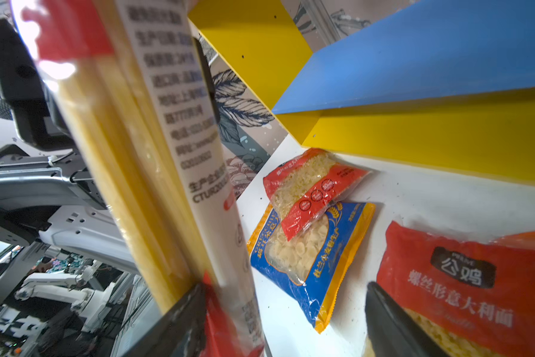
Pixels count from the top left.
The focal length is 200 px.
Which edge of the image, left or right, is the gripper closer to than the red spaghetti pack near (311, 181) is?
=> left
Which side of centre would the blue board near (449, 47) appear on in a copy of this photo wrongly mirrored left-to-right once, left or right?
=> left
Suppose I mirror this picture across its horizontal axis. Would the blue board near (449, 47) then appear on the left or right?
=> right
